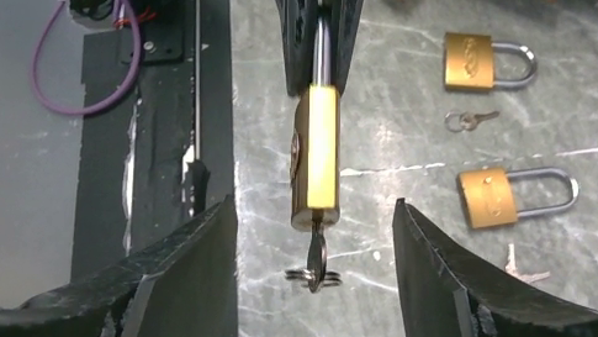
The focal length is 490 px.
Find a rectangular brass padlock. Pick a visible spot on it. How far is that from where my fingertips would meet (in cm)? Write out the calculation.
Where the fingertips would meet: pixel (312, 215), depth ≈ 14.9 cm
Rectangular brass padlock: pixel (316, 124), depth ≈ 12.2 cm
Ahead = object depth - fingertip depth = 12.2 - 14.9 = -2.7 cm
Right of the fingertips ≈ 0.2 cm
Down from the fingertips ≈ -2.6 cm
Total distance = √(ahead² + right² + down²) = √((-2.7)² + 0.2² + (-2.6)²) = 3.8 cm
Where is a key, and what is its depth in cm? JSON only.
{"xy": [459, 121], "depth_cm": 51.2}
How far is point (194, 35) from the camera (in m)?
0.560
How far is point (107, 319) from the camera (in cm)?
6.9
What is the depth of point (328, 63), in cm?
13.3
